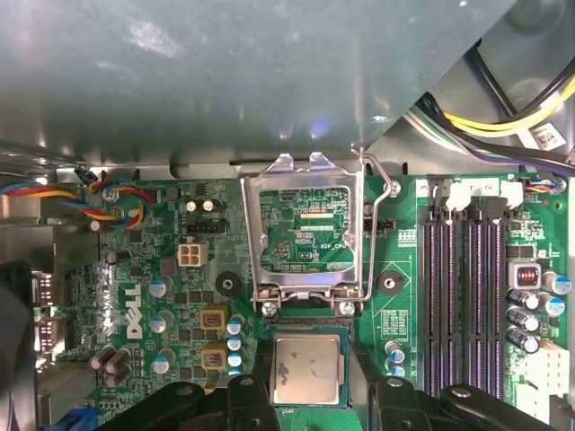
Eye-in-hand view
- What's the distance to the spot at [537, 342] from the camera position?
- approximately 14.9 cm
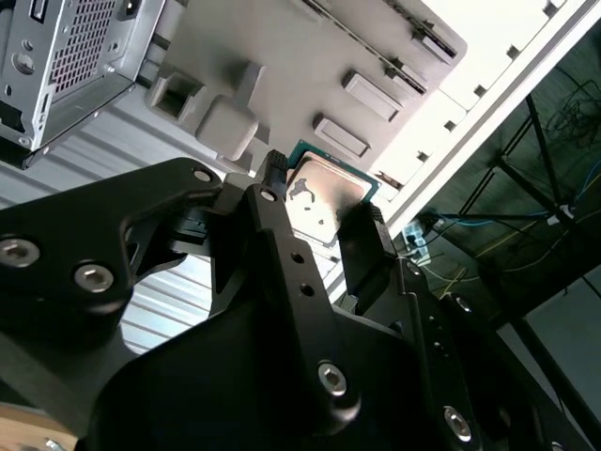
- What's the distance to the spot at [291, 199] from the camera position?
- approximately 14.7 cm
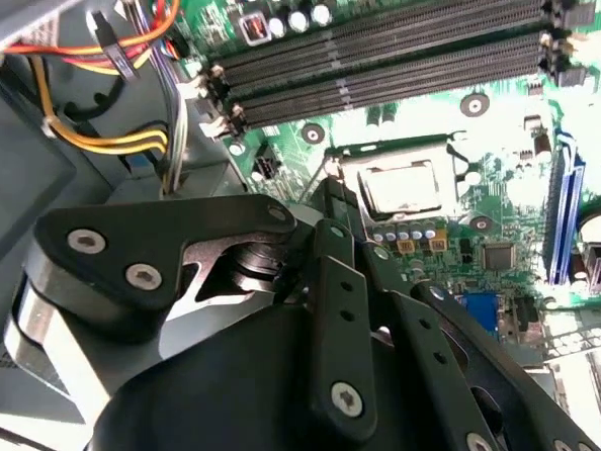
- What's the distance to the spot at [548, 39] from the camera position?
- approximately 14.1 cm
